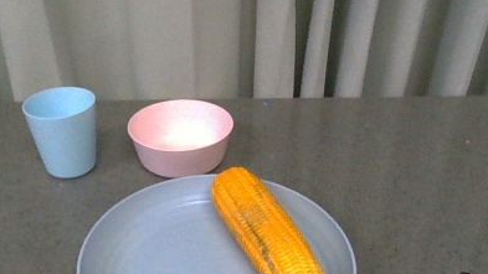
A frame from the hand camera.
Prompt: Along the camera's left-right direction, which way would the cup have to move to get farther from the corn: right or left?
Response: left

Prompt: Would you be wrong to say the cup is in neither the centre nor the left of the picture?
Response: yes

